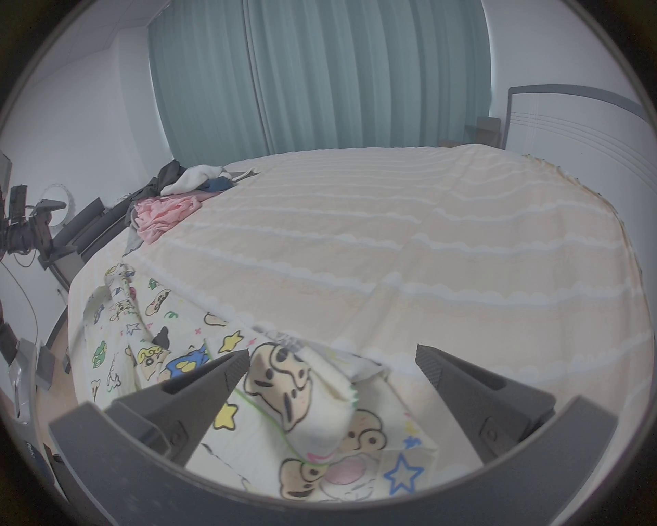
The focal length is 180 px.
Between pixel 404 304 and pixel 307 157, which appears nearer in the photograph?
pixel 404 304

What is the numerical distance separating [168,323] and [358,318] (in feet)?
0.694

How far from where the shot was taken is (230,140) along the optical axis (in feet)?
4.537

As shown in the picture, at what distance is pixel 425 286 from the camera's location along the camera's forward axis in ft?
0.546

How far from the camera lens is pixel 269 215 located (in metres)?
0.343

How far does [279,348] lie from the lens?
0.102m

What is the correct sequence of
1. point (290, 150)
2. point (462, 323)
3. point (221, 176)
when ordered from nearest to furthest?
point (462, 323)
point (221, 176)
point (290, 150)

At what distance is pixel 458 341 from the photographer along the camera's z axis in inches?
4.73

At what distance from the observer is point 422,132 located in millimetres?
1015

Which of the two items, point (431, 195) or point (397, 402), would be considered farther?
point (431, 195)

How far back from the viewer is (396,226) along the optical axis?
0.256 m

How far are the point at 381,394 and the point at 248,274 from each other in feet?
0.652

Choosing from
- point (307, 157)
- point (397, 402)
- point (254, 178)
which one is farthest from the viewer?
point (307, 157)

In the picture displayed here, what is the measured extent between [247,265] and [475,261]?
29.3 centimetres

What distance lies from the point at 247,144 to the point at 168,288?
172.6cm

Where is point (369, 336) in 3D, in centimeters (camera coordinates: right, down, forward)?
(3.5, 6.2, 14.1)

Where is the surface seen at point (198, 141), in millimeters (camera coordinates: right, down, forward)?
(-1464, -1367, 1462)

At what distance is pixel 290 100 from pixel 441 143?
1193 millimetres

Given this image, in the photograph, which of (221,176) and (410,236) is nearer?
(410,236)

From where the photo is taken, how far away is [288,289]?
19.4cm

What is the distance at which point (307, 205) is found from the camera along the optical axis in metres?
0.356

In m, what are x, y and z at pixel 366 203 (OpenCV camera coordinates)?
(0.073, -0.115, 0.328)

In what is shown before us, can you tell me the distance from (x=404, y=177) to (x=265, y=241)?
1.299ft
